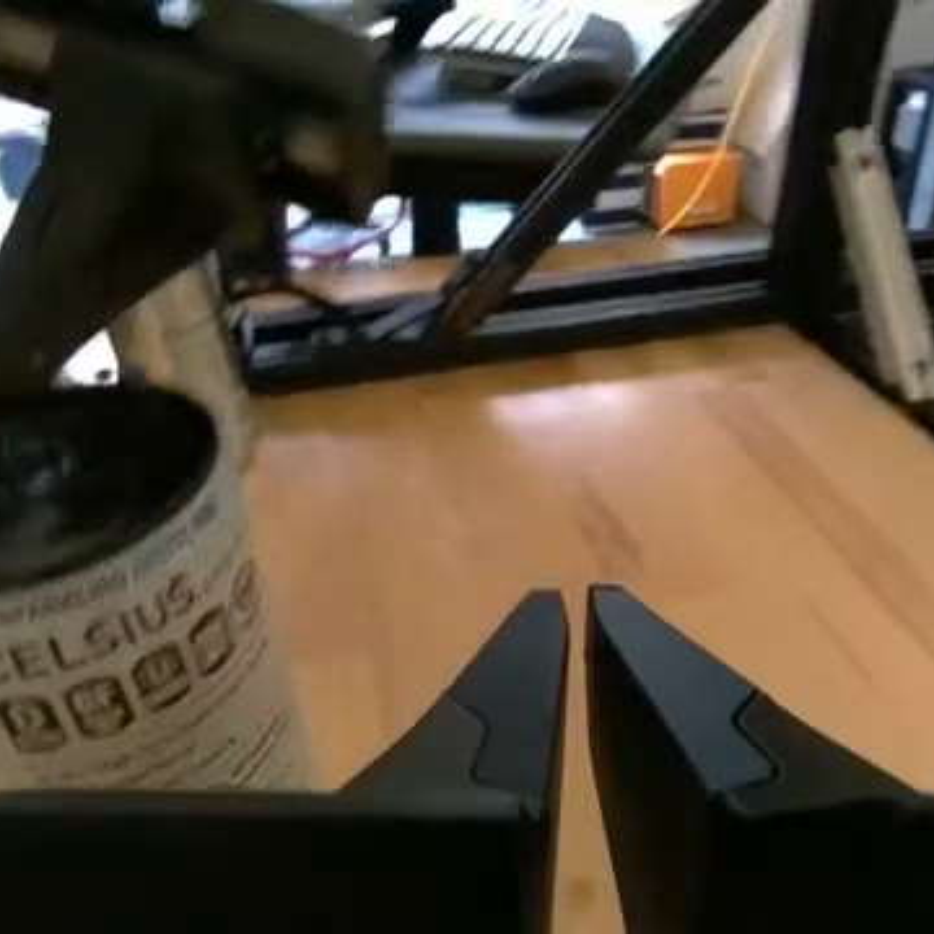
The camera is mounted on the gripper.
Prompt: How far would my fingertips travel in a straight line to get to the can located at column 37, row 618? Roughly is fine.
Response: approx. 0.06 metres

